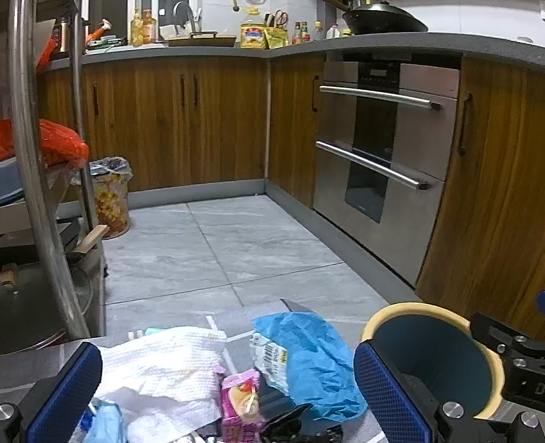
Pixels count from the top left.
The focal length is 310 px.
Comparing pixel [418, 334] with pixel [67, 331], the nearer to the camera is pixel [67, 331].
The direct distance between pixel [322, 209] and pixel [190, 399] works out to 41 in.
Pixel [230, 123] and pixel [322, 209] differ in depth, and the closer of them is pixel [322, 209].
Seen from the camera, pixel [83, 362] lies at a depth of 3 in.
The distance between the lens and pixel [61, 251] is 14 in.
